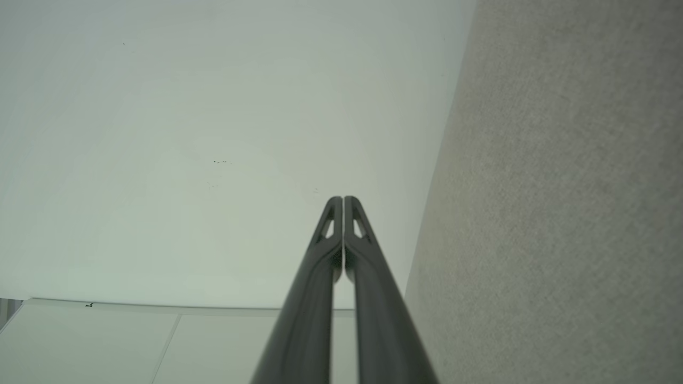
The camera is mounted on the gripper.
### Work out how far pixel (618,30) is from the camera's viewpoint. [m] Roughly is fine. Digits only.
0.13

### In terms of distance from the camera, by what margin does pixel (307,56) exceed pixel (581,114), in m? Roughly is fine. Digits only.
0.38

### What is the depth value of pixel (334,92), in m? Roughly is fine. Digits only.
0.57

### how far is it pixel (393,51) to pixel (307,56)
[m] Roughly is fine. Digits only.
0.18

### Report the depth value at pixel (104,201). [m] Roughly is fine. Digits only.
0.71

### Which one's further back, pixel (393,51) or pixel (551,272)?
pixel (393,51)

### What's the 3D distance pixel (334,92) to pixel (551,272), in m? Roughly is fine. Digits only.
0.50

